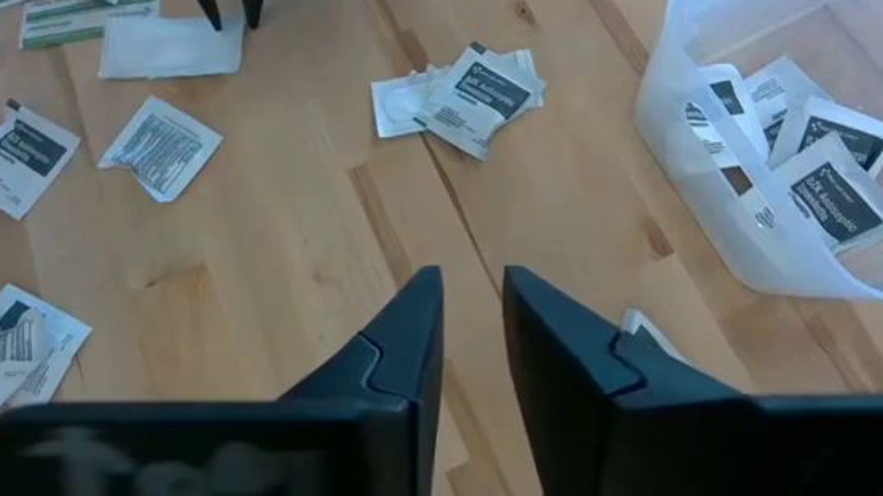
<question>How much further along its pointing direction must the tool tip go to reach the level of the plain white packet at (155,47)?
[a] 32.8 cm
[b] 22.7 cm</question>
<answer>[b] 22.7 cm</answer>
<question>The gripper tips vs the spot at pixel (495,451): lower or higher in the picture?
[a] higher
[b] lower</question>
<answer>[a] higher</answer>
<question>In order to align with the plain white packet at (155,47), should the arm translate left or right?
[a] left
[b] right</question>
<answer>[a] left</answer>
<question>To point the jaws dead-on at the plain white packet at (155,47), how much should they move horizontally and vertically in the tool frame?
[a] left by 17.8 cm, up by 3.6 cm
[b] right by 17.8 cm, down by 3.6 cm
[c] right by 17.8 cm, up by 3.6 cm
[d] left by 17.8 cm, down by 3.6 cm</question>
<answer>[a] left by 17.8 cm, up by 3.6 cm</answer>
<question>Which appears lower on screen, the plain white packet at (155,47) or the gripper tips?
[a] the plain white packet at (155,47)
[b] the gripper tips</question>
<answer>[b] the gripper tips</answer>
